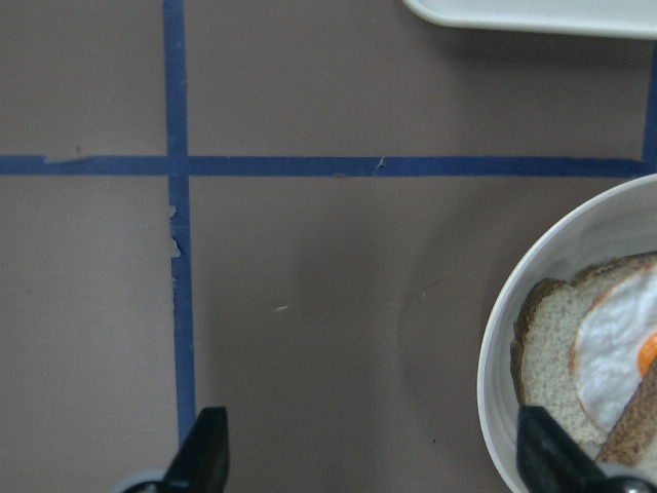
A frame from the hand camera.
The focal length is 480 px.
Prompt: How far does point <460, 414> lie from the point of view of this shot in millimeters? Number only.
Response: 264

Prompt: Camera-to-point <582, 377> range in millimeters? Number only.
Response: 236

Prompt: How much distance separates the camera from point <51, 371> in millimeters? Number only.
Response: 251

